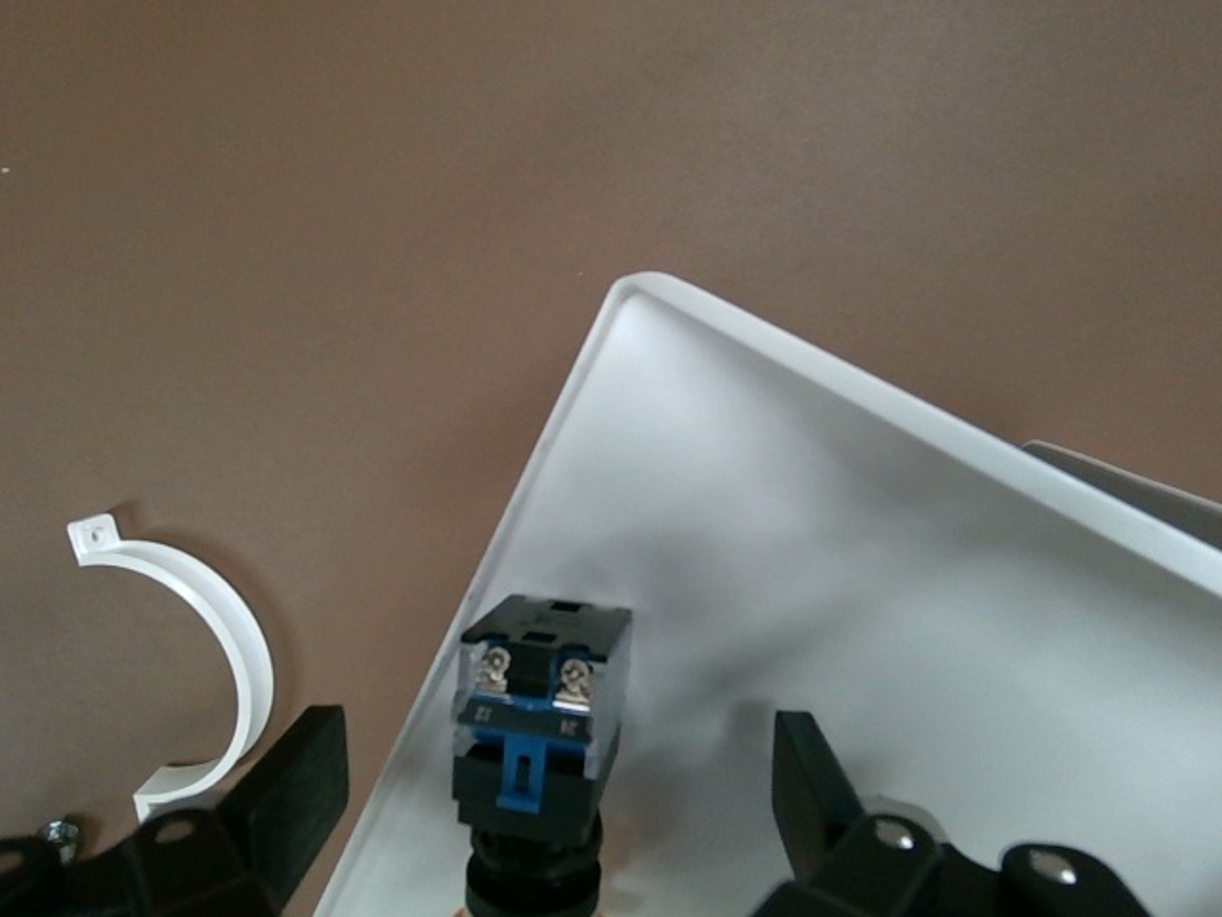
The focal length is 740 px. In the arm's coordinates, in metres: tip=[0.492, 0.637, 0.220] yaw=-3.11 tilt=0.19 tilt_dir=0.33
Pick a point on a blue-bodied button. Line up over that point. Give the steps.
Blue-bodied button: pixel (535, 719)
Where the gripper would land: (567, 730)
Gap right in the picture ≈ -0.001 m
Gap up in the picture ≈ 0.014 m
Picture right, in the arm's axes = (cos(yaw), sin(yaw)) = (cos(-3.11), sin(-3.11)) = (-1.000, -0.032)
Picture up, in the arm's axes = (-sin(yaw), cos(yaw)) = (0.032, -1.000)
Move = gap right × picture right + gap up × picture up = -0.001 × (-1.000, -0.032) + 0.014 × (0.032, -1.000) = (0.001, -0.014) m
New position = tip + move = (0.492, 0.637) + (0.001, -0.014) = (0.493, 0.623) m
Distance to move = √(0.001² + (-0.014)²) = 0.014 m
Lined up to begin with (within 0.02 m)? 0.014 < 0.02, so yes
